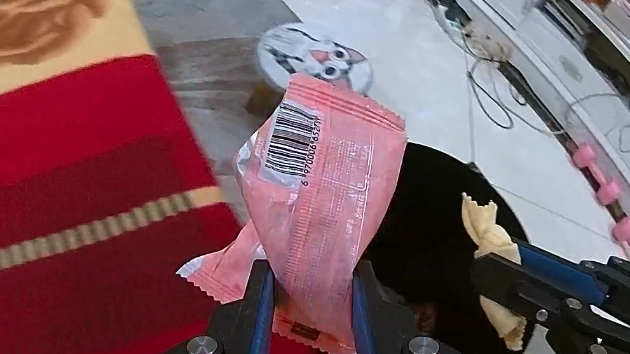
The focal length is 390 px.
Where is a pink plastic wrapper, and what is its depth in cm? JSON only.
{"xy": [317, 173], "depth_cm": 11.4}
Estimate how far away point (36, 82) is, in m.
0.230
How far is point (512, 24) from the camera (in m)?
1.342
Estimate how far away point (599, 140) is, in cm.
115.0
